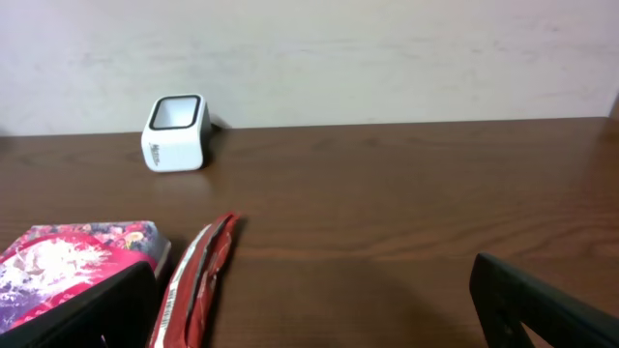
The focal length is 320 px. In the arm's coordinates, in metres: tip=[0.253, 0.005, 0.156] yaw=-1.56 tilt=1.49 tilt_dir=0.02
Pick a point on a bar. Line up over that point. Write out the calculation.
Bar: at (198, 280)
Where the gripper would land: below the picture
Error right in the picture ≈ -0.100 m
Error up in the picture ≈ 0.119 m
Picture right, in the arm's axes = (cos(yaw), sin(yaw)) = (cos(-1.56), sin(-1.56)) = (0.011, -1.000)
Picture up, in the arm's axes = (-sin(yaw), cos(yaw)) = (1.000, 0.011)
Move = error right · picture right + error up · picture up = -0.100 · (0.011, -1.000) + 0.119 · (1.000, 0.011) = (0.118, 0.101) m
New position = tip + move = (0.253, 0.005) + (0.118, 0.101) = (0.371, 0.106) m
Distance to move = √(0.118² + 0.101²) = 0.155 m
Lined up already (within 0.02 m)? 0.155 ≥ 0.02, so no
